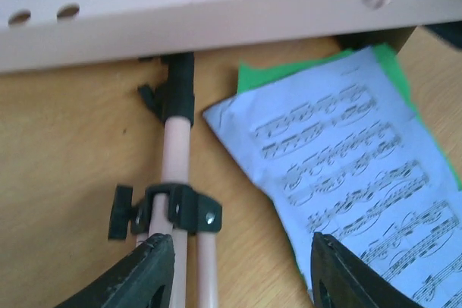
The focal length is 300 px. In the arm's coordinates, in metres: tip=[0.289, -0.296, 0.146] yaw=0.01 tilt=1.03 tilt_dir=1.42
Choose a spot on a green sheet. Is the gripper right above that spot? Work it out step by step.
Green sheet: at (252, 77)
Spot straight below the gripper: (197, 288)
Offset right in the picture ≈ 0.036 m
Offset up in the picture ≈ 0.190 m
Picture right, in the arm's axes = (cos(yaw), sin(yaw)) = (cos(0.01), sin(0.01)) = (1.000, 0.010)
Picture up, in the arm's axes = (-sin(yaw), cos(yaw)) = (-0.010, 1.000)
Move = offset right · picture right + offset up · picture up = 0.036 · (1.000, 0.010) + 0.190 · (-0.010, 1.000) = (0.034, 0.190) m
New position = tip + move = (0.289, -0.296) + (0.034, 0.190) = (0.323, -0.106) m
Distance to move = √(0.034² + 0.190²) = 0.193 m
Lined up (within 0.02 m)? 0.193 ≥ 0.02, so no
